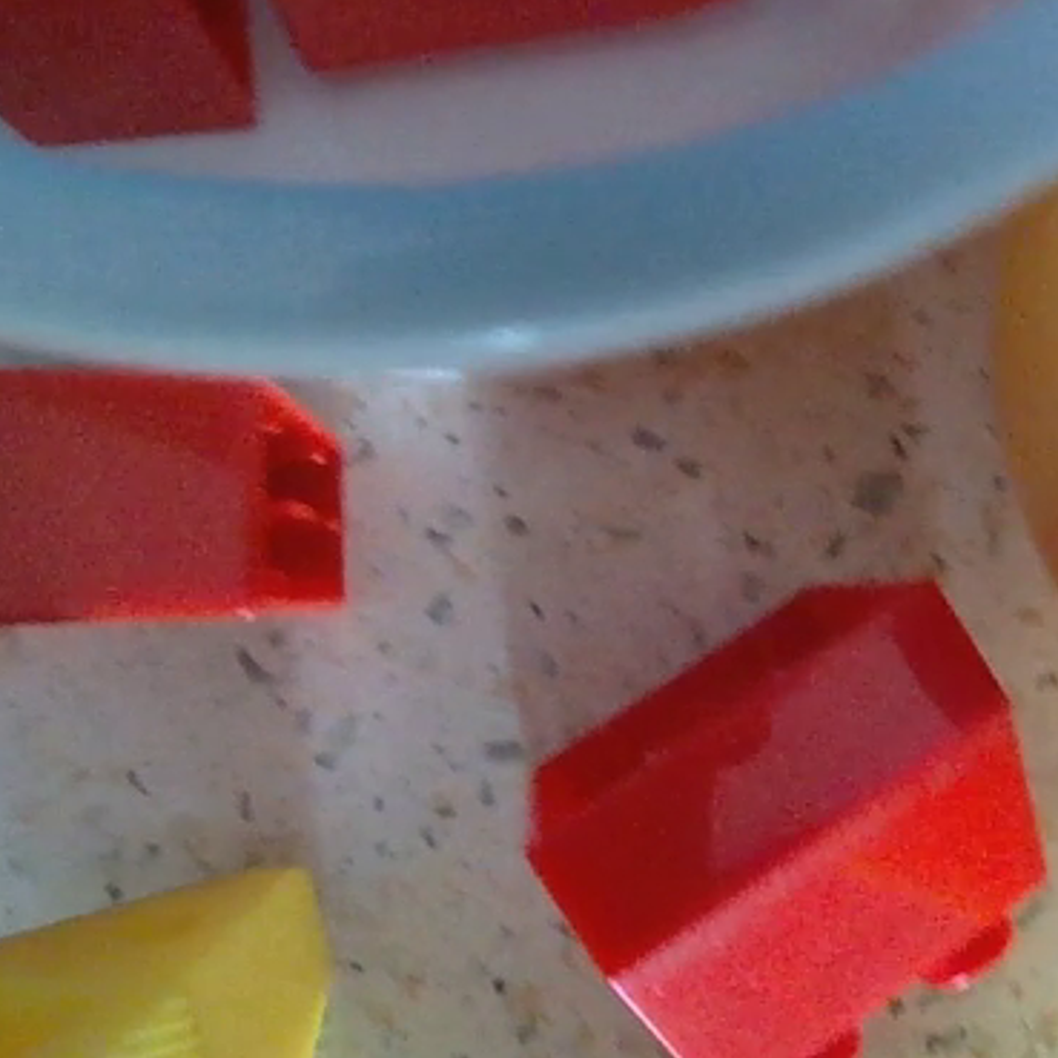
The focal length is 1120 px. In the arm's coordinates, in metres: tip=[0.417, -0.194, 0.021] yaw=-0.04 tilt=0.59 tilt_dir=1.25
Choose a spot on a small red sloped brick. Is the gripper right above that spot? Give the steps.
Small red sloped brick: pixel (781, 830)
Going straight down, the gripper lands at: (694, 933)
Gap right in the image ~ 0.002 m
Gap up in the image ~ 0.012 m
Image right, in the arm's axes = (cos(yaw), sin(yaw)) = (cos(-0.04), sin(-0.04)) = (0.999, -0.040)
Image up, in the arm's axes = (-sin(yaw), cos(yaw)) = (0.040, 0.999)
Move = gap right * image right + gap up * image up = 0.002 * (0.999, -0.040) + 0.012 * (0.040, 0.999) = (0.002, 0.012) m
New position = tip + move = (0.417, -0.194) + (0.002, 0.012) = (0.419, -0.182) m
Length of the move = sqrt(0.002**2 + 0.012**2) = 0.012 m
Lined up (within 0.02 m)? 0.012 < 0.02, so yes
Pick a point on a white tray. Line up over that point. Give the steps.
White tray: pixel (483, 265)
Going straight down, the gripper lands at: (694, 933)
Gap right in the image ~ -0.018 m
Gap up in the image ~ 0.037 m
Image right, in the arm's axes = (cos(yaw), sin(yaw)) = (cos(-0.04), sin(-0.04)) = (0.999, -0.040)
Image up, in the arm's axes = (-sin(yaw), cos(yaw)) = (0.040, 0.999)
Move = gap right * image right + gap up * image up = -0.018 * (0.999, -0.040) + 0.037 * (0.040, 0.999) = (-0.017, 0.038) m
New position = tip + move = (0.417, -0.194) + (-0.017, 0.038) = (0.400, -0.156) m
Length of the move = sqrt((-0.017)**2 + 0.038**2) = 0.042 m
Lined up before moving (within 0.02 m)? 0.042 >= 0.02, so no
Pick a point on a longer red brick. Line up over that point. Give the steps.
Longer red brick: pixel (38, 494)
Going straight down, the gripper lands at: (694, 933)
Gap right in the image ~ -0.043 m
Gap up in the image ~ 0.033 m
Image right, in the arm's axes = (cos(yaw), sin(yaw)) = (cos(-0.04), sin(-0.04)) = (0.999, -0.040)
Image up, in the arm's axes = (-sin(yaw), cos(yaw)) = (0.040, 0.999)
Move = gap right * image right + gap up * image up = -0.043 * (0.999, -0.040) + 0.033 * (0.040, 0.999) = (-0.042, 0.035) m
New position = tip + move = (0.417, -0.194) + (-0.042, 0.035) = (0.375, -0.159) m
Length of the move = sqrt((-0.042)**2 + 0.035**2) = 0.055 m
Lined up before moving (within 0.02 m)? 0.055 >= 0.02, so no
